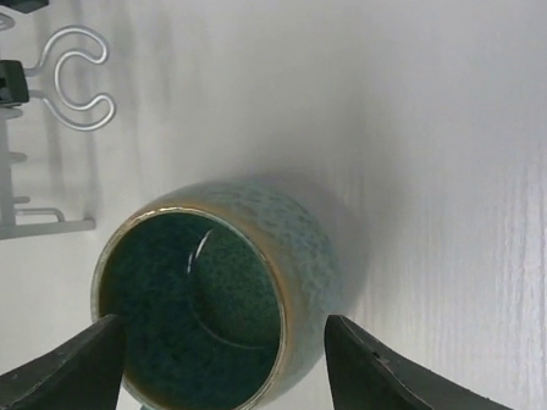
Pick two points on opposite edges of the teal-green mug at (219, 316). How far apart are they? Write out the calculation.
True size ≈ 9.0 cm
Opposite edges: (157, 200), (265, 403)
Apparent size = √((265 − 157)² + (403 − 200)²) = 230 px
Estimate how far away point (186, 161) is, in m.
0.274
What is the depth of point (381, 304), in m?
0.243
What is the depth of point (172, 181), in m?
0.279
